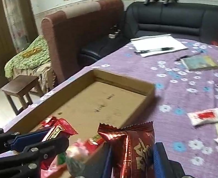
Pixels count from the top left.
how far away is the dark red foil snack at (134,163) from the camera in this shot
A) 3.9 in
B) 7.9 in
A
Now find how far the dark red foil snack at (134,163) is from the tray at (123,85).
A) 13.2 in
B) 8.1 in
C) 21.6 in
A
Between the surface at (208,133) and the surface at (111,61), how far is it?
A) 62.5 in
B) 31.7 in
C) 8.1 in
D) 16.1 in
D
So which is further, the surface at (111,61) or the tray at (123,85)?
A) the surface at (111,61)
B) the tray at (123,85)
A
Tell me which of the surface at (127,54) and the surface at (102,21) is more distant from the lens.
A) the surface at (102,21)
B) the surface at (127,54)
A
Camera-wise, the surface at (57,76) or the surface at (95,124), which is closer?
A) the surface at (57,76)
B) the surface at (95,124)
B
Find the depth of the surface at (208,133).
A) 16.9 in
B) 10.5 in
B
distance from camera to the surface at (71,61)?
A) 20.6 in
B) 35.1 in
C) 59.7 in
D) 101.6 in
C
